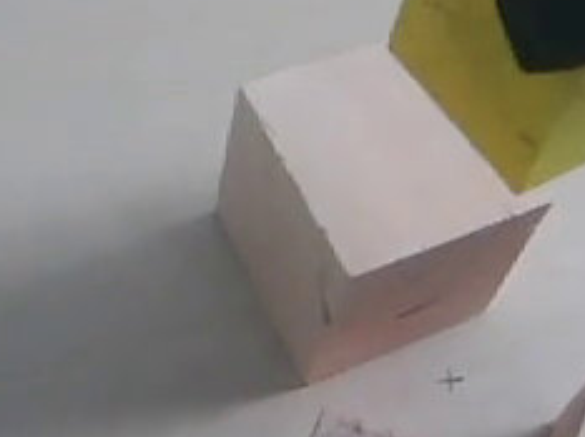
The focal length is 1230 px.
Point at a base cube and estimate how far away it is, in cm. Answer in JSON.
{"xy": [375, 232], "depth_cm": 38.7}
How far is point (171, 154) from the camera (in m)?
0.48
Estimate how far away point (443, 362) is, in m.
0.46
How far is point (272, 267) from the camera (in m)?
0.43
